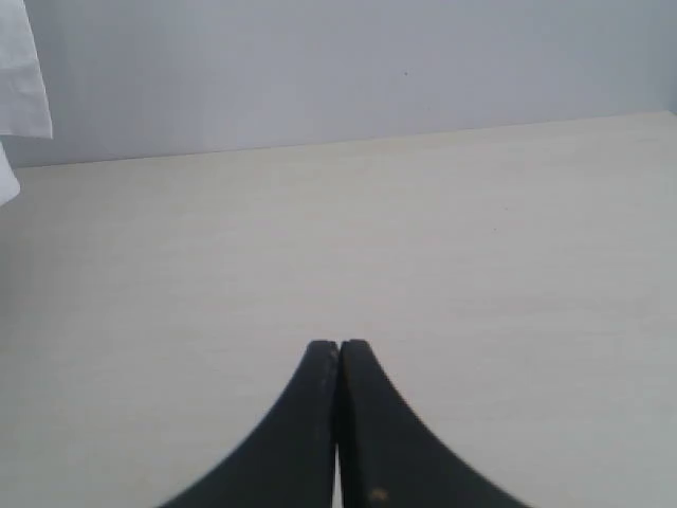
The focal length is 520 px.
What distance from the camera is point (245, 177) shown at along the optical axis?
596 mm

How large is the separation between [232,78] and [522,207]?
35.6 cm

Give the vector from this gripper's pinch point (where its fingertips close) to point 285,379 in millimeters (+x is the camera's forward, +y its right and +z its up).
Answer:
(229, -34, -65)

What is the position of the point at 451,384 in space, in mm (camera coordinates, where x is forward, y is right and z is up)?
(337, 74, -97)

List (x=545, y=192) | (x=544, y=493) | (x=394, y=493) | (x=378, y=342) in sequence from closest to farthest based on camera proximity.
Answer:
(x=394, y=493) → (x=544, y=493) → (x=378, y=342) → (x=545, y=192)

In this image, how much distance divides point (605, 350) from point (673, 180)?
0.265 metres

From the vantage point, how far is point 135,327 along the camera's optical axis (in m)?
0.401

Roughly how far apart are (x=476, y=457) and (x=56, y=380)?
280 mm

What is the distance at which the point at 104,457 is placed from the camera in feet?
1.020

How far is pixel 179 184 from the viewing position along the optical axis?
1.935 feet

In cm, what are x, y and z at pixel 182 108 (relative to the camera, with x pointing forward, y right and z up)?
(63.0, -18.5, 15.1)

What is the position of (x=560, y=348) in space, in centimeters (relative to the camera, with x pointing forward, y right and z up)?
(35.5, 15.1, -7.8)

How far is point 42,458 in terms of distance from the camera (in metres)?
0.313

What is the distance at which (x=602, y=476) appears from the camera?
0.282 m

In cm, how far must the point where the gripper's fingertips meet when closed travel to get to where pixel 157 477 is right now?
23.1

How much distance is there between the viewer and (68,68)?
593 mm

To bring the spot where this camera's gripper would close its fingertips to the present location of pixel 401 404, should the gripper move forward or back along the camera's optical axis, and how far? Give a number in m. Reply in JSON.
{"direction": "back", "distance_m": 0.032}

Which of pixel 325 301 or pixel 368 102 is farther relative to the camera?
pixel 368 102

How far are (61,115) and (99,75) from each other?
74mm

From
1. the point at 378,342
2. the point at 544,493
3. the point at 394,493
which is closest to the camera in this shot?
the point at 394,493

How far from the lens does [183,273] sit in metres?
0.452

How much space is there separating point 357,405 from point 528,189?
0.485 metres

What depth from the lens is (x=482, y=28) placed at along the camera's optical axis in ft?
1.946

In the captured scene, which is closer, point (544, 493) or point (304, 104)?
point (544, 493)

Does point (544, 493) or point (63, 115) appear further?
point (63, 115)

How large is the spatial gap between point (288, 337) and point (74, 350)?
15.7 centimetres

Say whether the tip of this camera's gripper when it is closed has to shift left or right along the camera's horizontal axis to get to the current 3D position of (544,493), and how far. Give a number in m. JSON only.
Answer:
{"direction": "right", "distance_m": 0.110}
